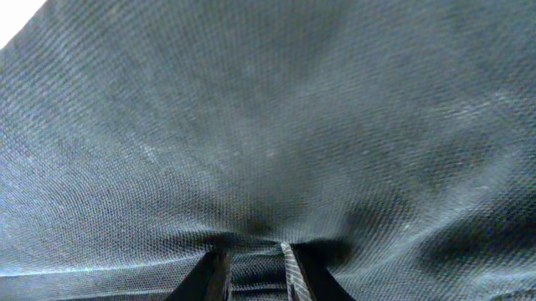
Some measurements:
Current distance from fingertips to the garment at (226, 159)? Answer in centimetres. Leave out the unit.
4.3
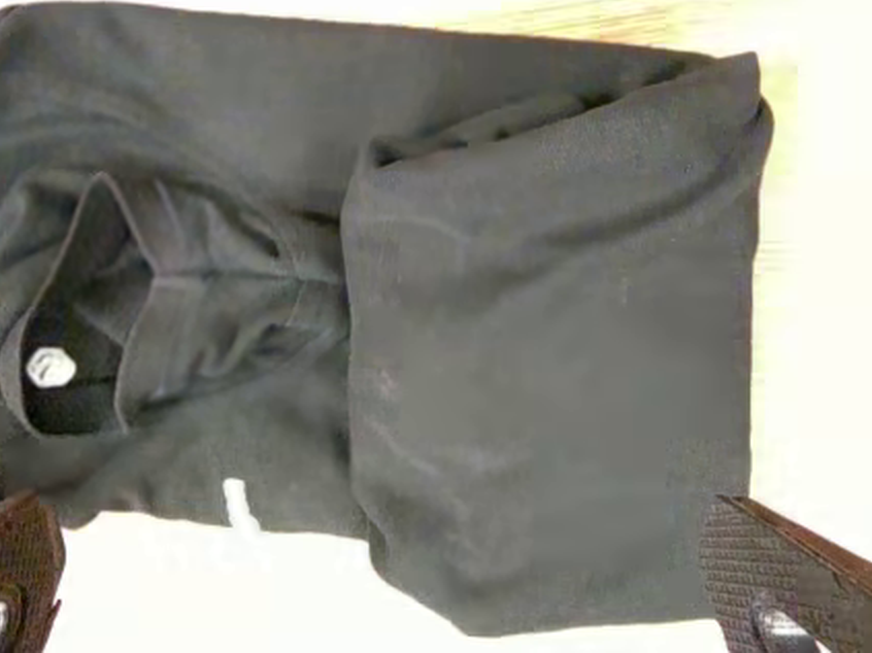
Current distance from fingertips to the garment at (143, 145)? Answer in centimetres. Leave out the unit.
22.8
